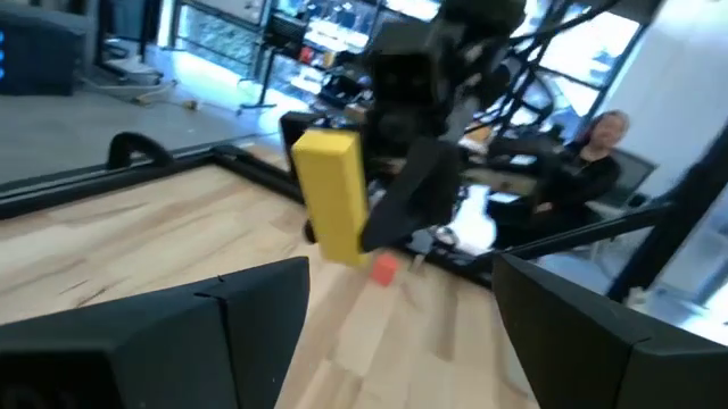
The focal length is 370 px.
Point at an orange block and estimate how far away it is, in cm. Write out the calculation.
Location: (385, 261)
Endpoints: (379, 283), (389, 254)
Apparent span = √((389 - 379)² + (283 - 254)²) = 31 px
True span ≈ 4.6 cm
Depth = focal length · true span / apparent span = 370 · 4.6 / 31 = 54.9 cm
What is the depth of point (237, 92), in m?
4.41
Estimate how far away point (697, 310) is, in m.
3.32
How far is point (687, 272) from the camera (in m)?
3.31
